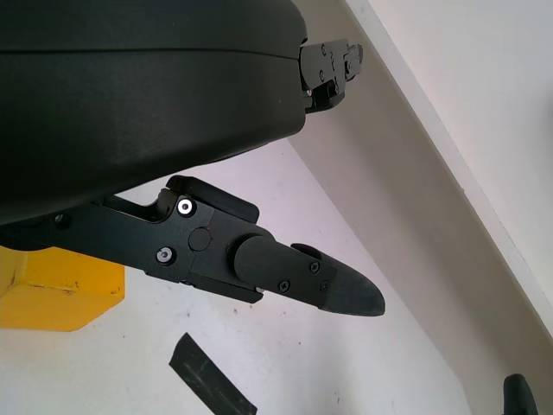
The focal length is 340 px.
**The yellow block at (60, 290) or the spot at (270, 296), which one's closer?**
yellow block at (60, 290)

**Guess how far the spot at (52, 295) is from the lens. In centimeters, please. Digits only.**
14.0

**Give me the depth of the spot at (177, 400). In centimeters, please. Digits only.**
20.7

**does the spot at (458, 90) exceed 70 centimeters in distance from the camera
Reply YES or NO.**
NO

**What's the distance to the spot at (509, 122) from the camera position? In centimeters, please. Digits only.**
43.6

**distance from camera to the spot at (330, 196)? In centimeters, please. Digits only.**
67.1

